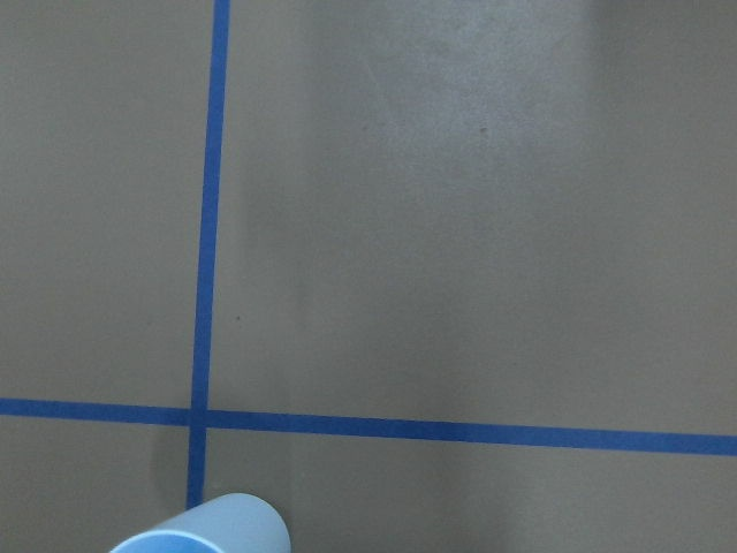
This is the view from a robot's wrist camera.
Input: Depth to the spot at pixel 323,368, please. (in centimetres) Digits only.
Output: 29.6
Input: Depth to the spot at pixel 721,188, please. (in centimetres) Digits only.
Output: 27.8
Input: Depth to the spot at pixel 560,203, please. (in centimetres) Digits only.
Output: 28.7
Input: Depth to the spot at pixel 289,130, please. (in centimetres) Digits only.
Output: 30.8
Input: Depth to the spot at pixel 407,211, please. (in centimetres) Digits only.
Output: 29.7
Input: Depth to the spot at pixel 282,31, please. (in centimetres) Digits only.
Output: 31.3
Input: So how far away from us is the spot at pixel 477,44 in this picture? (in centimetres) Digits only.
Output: 29.9
